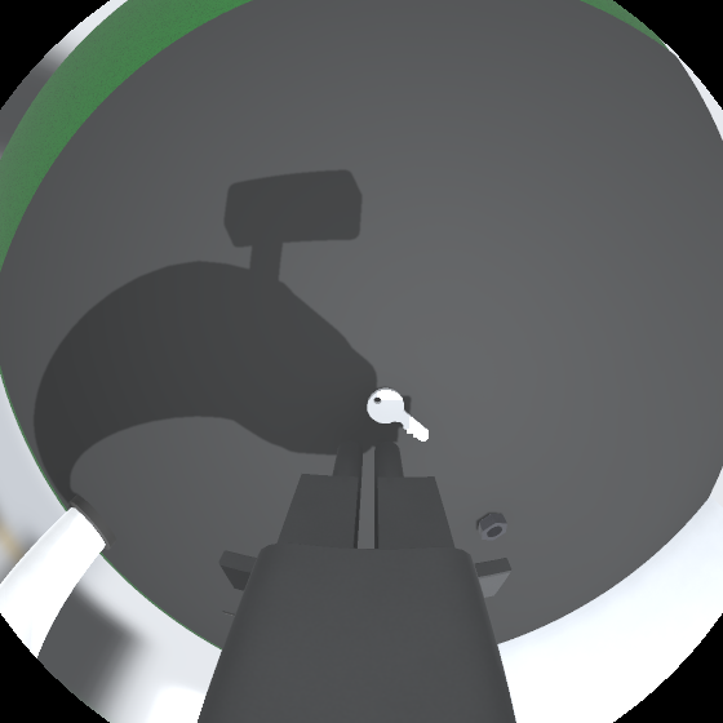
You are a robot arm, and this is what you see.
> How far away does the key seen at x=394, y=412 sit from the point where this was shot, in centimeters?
14.0 cm.
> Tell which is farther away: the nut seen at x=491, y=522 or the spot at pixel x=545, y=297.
The nut seen at x=491, y=522.
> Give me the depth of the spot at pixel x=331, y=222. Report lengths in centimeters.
11.9 cm.
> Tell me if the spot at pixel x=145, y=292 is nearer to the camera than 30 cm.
Yes.
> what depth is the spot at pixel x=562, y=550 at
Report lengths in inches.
7.2 in.
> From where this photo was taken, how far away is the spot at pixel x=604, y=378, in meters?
0.133 m.
